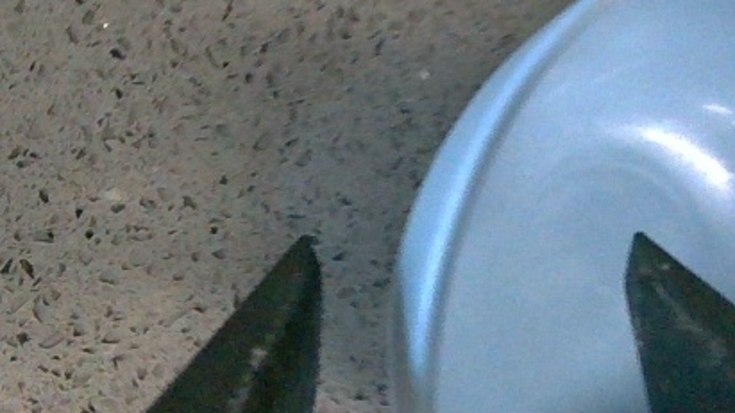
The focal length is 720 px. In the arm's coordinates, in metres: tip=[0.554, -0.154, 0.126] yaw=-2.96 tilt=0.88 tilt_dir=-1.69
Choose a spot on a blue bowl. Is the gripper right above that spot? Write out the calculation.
Blue bowl: pixel (719, 204)
Going straight down, the gripper lands at: (353, 280)
Gap right in the image ≈ 0.084 m
Gap up in the image ≈ 0.019 m
Image right, in the arm's axes = (cos(yaw), sin(yaw)) = (cos(-2.96), sin(-2.96)) = (-0.984, -0.181)
Image up, in the arm's axes = (-sin(yaw), cos(yaw)) = (0.181, -0.984)
Move = gap right × image right + gap up × image up = 0.084 × (-0.984, -0.181) + 0.019 × (0.181, -0.984) = (-0.079, -0.034) m
New position = tip + move = (0.554, -0.154) + (-0.079, -0.034) = (0.475, -0.188) m
Distance to move = √((-0.079)² + (-0.034)²) = 0.086 m
Lined up (within 0.02 m)? 0.086 ≥ 0.02, so no
